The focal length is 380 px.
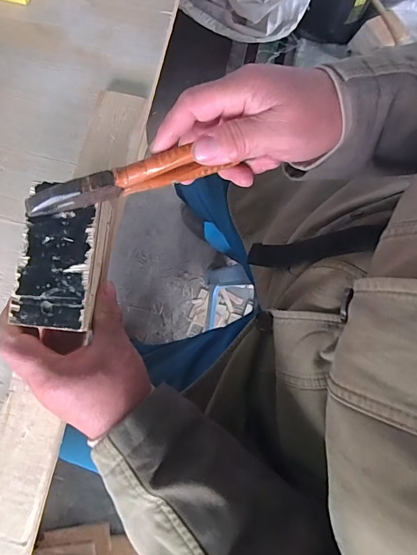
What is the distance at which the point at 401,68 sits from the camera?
0.261 meters

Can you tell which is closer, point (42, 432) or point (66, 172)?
point (42, 432)

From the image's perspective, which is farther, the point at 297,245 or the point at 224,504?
the point at 297,245

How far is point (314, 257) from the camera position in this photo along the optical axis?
383 mm

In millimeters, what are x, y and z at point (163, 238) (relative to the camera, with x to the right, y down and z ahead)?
(-137, -123, 1094)

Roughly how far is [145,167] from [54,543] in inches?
39.66

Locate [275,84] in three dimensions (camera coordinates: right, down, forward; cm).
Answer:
(4.2, -12.8, 24.3)

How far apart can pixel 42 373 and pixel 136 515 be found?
4.86 inches

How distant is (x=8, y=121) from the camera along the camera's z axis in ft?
1.337

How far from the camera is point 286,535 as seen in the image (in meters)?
0.302

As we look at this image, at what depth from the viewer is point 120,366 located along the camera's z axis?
1.008 feet

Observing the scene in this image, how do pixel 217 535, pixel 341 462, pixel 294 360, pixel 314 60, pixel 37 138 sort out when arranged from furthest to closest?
1. pixel 314 60
2. pixel 37 138
3. pixel 294 360
4. pixel 217 535
5. pixel 341 462

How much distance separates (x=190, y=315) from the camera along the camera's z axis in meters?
1.052

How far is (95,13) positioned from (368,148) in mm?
393

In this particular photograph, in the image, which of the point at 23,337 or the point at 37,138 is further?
the point at 37,138

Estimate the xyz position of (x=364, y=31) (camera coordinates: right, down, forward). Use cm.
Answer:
(40.5, -66.1, 100.1)

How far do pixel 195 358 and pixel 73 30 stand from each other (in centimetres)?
45.3

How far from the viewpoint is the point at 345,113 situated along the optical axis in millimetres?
258

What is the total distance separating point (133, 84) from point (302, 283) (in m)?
0.305

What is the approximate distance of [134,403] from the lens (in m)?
0.305

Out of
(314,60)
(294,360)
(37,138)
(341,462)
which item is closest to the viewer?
(341,462)

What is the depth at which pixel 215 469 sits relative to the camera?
31.0 cm

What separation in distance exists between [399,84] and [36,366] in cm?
32.6
